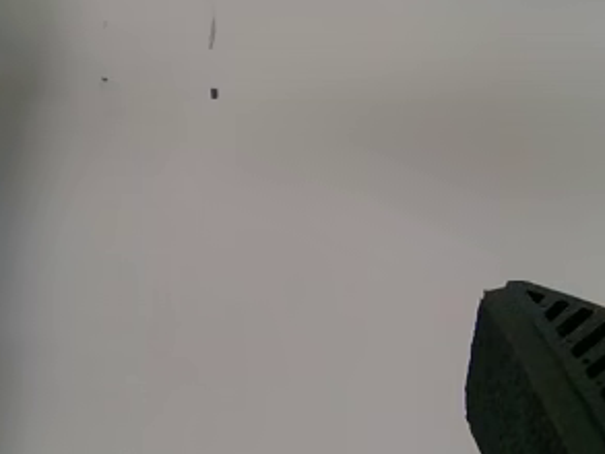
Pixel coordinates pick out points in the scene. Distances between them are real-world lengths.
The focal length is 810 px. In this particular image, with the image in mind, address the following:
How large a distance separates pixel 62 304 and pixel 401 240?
0.561 feet

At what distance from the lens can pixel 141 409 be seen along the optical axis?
0.370 meters

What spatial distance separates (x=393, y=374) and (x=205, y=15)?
0.708ft

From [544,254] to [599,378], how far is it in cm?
33.9

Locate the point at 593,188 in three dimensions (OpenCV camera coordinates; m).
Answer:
(0.152, -0.020, 0.436)

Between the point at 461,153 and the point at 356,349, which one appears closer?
the point at 356,349

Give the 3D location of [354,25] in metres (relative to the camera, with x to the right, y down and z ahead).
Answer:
(0.028, -0.111, 0.449)

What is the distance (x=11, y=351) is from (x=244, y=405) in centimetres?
11.3

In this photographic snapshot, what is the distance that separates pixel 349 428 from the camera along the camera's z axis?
1.248 ft

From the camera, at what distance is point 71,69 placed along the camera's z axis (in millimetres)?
420

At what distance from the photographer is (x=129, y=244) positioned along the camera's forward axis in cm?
39.4

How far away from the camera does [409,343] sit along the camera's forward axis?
39.7cm

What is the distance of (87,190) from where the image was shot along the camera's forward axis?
40.0 centimetres

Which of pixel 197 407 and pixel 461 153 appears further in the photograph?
pixel 461 153

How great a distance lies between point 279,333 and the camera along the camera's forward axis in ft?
1.280

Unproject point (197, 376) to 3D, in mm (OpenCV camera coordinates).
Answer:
(-50, 71, 378)

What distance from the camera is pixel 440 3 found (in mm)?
461

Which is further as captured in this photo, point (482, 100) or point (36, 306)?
point (482, 100)

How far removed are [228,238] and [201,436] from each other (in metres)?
0.097

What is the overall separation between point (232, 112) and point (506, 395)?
0.338 m

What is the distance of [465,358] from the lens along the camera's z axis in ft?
1.290
